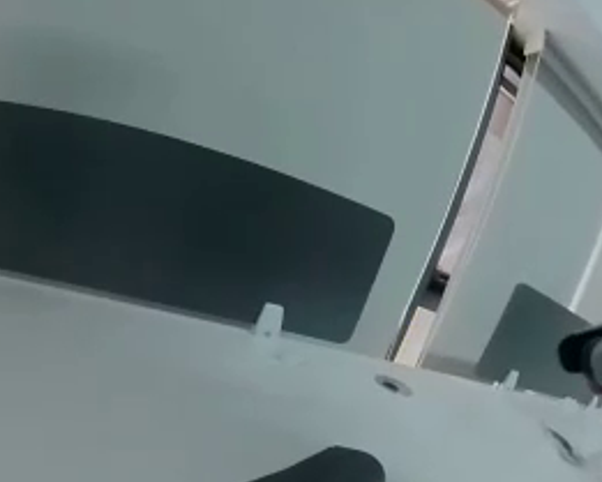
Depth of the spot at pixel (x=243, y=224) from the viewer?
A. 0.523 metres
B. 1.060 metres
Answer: A
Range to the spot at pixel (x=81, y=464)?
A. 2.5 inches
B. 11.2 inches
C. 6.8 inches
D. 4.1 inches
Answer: C
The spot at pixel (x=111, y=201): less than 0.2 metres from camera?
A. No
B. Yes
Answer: A
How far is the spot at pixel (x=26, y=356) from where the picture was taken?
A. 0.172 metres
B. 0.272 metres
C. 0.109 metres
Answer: B
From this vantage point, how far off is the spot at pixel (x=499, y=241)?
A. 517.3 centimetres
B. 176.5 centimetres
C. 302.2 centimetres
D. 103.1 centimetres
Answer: D
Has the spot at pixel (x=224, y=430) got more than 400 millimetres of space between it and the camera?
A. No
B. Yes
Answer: A
